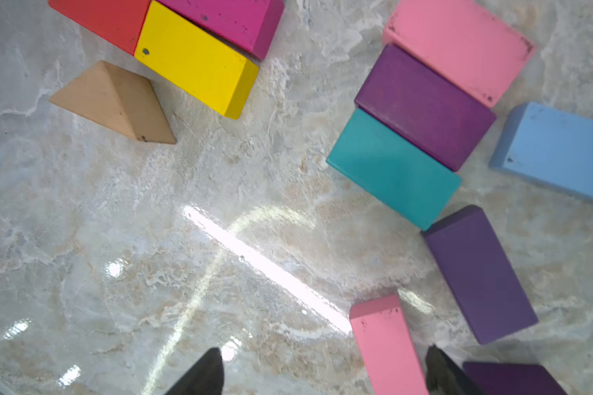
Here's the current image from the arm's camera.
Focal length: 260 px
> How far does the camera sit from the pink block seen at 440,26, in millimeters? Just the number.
119
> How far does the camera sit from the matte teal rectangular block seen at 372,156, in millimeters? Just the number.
132
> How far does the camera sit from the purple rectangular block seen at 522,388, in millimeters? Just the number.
133
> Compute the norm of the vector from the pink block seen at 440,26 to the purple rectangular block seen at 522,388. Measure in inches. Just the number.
7
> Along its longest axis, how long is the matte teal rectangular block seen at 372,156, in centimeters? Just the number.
6
